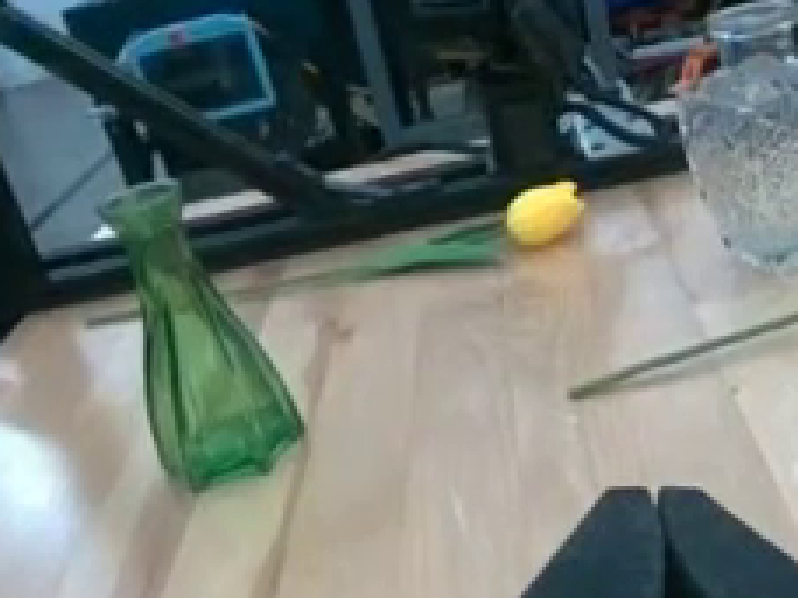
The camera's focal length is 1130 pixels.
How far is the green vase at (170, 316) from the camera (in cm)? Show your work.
Actual size ≈ 13.1 cm
Edges: (113, 201), (249, 473)
Size in the image = sqrt((249 - 113)^2 + (473 - 201)^2) = 304 px
Depth = focal length * actual size / size in the image = 1130 * 13.1 / 304 = 48.7 cm
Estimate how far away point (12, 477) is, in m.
0.548
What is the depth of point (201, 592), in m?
0.426
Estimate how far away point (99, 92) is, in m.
0.704
